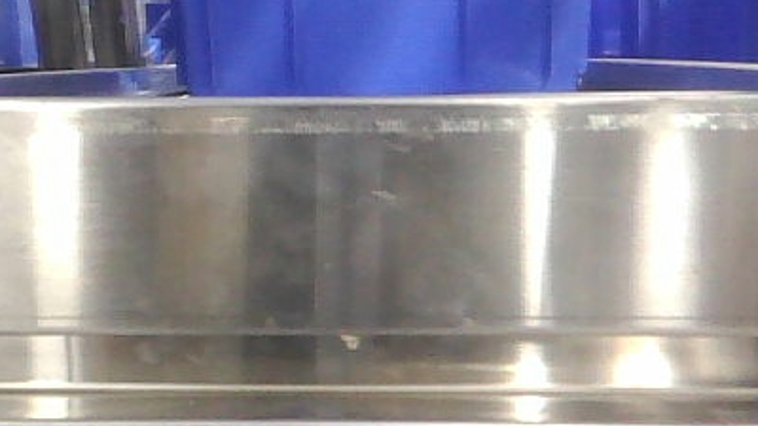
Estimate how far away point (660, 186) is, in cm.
26.5
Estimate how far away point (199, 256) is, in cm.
27.6
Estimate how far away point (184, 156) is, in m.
0.268
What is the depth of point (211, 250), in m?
0.276
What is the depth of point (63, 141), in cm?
26.8
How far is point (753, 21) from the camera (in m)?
0.777
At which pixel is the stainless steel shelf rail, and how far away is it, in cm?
(493, 260), 27.2 cm
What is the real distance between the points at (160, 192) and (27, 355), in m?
0.085
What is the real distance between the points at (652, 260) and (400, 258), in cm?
7.3
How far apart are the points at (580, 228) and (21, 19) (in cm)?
93.8
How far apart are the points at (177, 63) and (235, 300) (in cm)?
54.2
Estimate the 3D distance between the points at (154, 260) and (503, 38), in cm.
54.7
